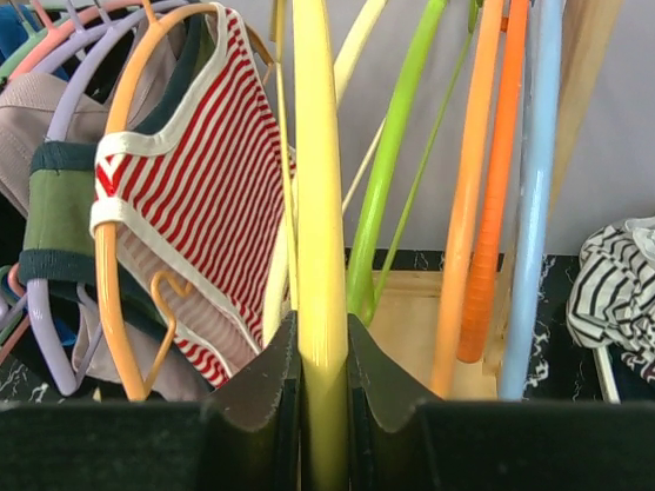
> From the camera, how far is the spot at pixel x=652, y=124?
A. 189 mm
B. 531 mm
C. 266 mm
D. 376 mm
B. 531 mm
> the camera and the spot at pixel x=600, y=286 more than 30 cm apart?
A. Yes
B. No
A. Yes
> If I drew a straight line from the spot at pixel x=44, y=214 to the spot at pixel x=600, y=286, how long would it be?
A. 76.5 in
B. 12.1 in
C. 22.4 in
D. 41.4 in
C. 22.4 in
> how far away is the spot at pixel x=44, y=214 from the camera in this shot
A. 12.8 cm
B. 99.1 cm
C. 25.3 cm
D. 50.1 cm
C. 25.3 cm
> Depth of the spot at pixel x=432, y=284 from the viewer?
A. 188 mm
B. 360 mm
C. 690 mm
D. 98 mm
C. 690 mm
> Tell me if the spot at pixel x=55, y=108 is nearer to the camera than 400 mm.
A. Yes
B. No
A. Yes
